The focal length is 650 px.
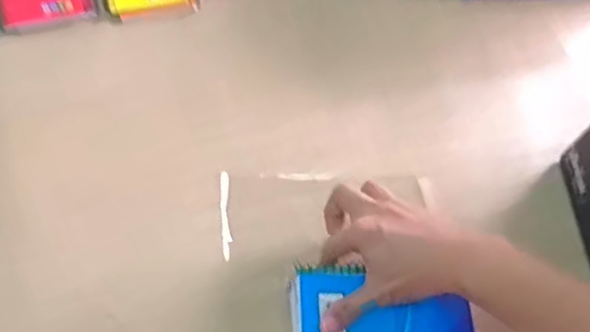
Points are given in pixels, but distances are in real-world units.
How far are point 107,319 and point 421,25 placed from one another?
0.449 metres

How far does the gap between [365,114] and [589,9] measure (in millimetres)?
315

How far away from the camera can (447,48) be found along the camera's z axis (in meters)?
0.707

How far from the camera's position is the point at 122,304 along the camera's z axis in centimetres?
52.3

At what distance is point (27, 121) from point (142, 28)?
0.532 feet

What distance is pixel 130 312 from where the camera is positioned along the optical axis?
0.520m

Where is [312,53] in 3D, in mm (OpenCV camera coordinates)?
(15, -117, 693)

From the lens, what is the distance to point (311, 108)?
65.9 cm

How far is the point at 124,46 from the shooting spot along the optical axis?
2.179 feet

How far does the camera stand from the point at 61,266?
0.529 meters

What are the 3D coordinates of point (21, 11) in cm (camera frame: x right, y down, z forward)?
(-28.8, -16.2, 66.0)

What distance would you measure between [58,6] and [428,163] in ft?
1.358

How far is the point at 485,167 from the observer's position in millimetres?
659

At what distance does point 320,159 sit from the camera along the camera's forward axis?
637mm

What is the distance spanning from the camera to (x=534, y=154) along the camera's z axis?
2.243 ft

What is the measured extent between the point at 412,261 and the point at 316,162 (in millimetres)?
189

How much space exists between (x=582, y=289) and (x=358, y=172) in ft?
0.855

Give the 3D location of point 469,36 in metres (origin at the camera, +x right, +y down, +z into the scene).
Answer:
(0.179, -0.135, 0.712)
